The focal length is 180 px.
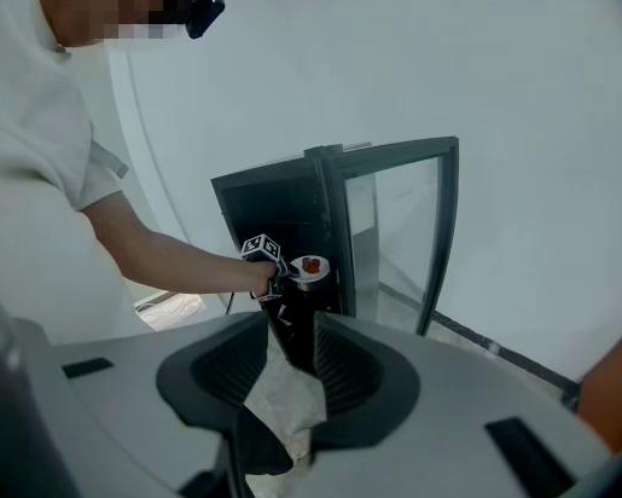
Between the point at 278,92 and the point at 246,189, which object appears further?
the point at 278,92

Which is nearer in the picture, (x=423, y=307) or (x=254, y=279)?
(x=254, y=279)

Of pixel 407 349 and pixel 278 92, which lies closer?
pixel 407 349

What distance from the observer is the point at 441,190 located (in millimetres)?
414

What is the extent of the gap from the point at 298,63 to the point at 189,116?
1.925ft

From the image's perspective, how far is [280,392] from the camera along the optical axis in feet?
2.784

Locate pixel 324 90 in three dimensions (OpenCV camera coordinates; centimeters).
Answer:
(7.5, -71.3, 64.8)

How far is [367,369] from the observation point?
70 millimetres

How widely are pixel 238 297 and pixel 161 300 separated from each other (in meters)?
0.549

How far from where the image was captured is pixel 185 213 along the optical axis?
0.746 m

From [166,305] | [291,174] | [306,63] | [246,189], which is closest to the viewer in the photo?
[291,174]

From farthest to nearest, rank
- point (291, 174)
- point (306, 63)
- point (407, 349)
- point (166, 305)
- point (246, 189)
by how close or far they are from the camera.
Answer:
point (166, 305), point (306, 63), point (246, 189), point (291, 174), point (407, 349)

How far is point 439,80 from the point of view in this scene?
426 millimetres

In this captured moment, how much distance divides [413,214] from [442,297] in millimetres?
749

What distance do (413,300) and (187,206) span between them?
1032 mm

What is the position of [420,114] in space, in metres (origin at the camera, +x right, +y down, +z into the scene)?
(0.425, -0.487, 0.524)

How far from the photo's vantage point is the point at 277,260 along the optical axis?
1.546 ft

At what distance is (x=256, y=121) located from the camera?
29.27 inches

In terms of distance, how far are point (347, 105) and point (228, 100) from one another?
55.8 cm

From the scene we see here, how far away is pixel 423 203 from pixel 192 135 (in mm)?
941

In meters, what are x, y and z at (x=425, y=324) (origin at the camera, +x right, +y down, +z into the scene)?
(0.448, 0.302, 0.646)

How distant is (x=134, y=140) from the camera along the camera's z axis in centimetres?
50.4

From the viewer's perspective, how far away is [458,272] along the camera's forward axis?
765mm
